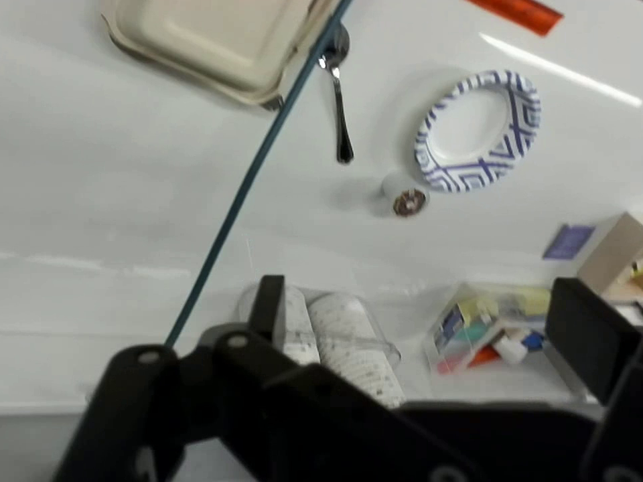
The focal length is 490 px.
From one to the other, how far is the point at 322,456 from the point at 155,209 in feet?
1.653

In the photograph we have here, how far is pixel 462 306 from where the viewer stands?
793 mm

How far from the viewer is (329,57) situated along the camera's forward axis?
1.569ft

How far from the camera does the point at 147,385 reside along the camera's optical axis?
98mm

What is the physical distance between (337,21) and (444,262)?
1.415 ft

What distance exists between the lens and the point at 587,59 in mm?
569

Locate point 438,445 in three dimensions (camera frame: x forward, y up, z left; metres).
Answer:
(0.075, -0.031, -0.018)

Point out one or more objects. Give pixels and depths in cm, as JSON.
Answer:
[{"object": "counter", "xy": [92, 181], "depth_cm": 50.6}]

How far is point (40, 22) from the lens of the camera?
15.85 inches

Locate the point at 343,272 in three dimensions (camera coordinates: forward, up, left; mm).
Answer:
(697, -44, -31)

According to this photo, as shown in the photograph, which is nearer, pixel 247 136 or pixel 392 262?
pixel 247 136

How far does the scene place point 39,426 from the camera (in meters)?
0.552

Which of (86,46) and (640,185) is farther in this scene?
(640,185)

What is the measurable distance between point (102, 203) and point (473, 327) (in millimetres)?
578

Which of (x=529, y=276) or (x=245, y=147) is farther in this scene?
(x=529, y=276)

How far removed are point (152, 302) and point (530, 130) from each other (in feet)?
1.693

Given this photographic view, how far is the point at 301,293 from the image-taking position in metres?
0.684

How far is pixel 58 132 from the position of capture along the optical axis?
1.526ft
